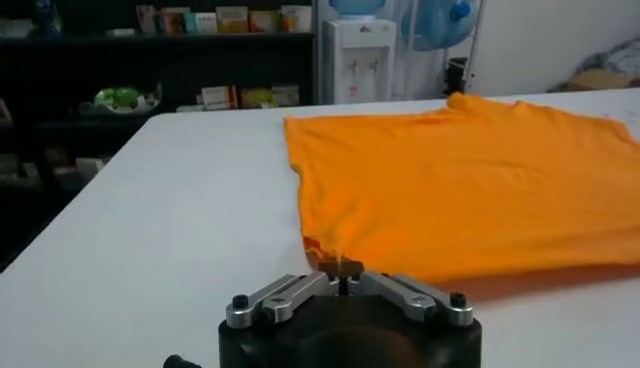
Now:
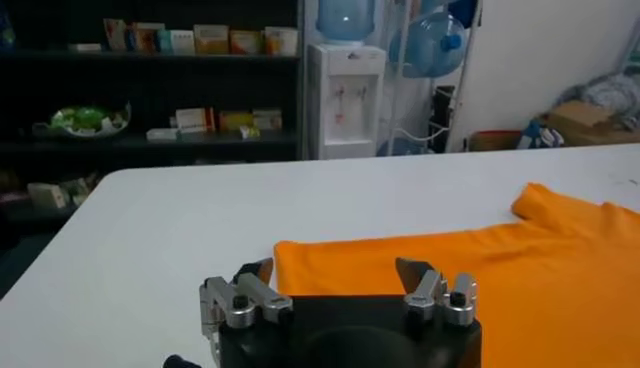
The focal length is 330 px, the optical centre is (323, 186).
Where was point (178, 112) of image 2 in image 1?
[203, 90]
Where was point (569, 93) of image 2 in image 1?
[589, 61]
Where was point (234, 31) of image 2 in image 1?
[253, 11]
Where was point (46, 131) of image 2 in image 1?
[90, 109]
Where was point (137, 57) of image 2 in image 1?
[165, 38]
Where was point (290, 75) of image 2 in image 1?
[306, 52]
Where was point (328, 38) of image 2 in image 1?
[341, 13]
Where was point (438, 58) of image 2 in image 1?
[448, 28]
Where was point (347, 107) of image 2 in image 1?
[360, 79]
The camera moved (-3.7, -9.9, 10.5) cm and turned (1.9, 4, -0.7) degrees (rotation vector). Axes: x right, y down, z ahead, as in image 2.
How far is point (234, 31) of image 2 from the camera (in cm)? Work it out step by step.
In image 1: (253, 11)
Lens distortion: small
With the camera's turn undone = (253, 11) rotated by (-1.9, -4, 0.7) degrees = (232, 21)
Disparity in y = 21 - 31 = -10 px
Pixels from centre = 21 - 186 = -165 px
Depth = (focal length × move down - pixels from centre × move ahead) / disparity = (330 × (-9.9) - (-165) × 10.5) / (-10) = (-3267 - (-1732.5)) / (-10) = -1534.5 / (-10) = 153.4 cm
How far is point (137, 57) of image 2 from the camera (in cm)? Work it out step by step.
In image 1: (165, 38)
Lens distortion: small
With the camera's turn undone = (165, 38) rotated by (-1.9, -4, 0.7) degrees = (140, 44)
Disparity in y = 44 - 57 = -13 px
Pixels from centre = 44 - 186 = -142 px
Depth = (focal length × move down - pixels from centre × move ahead) / disparity = (330 × (-9.9) - (-142) × 10.5) / (-13) = (-3267 - (-1491)) / (-13) = -1776 / (-13) = 136.6 cm
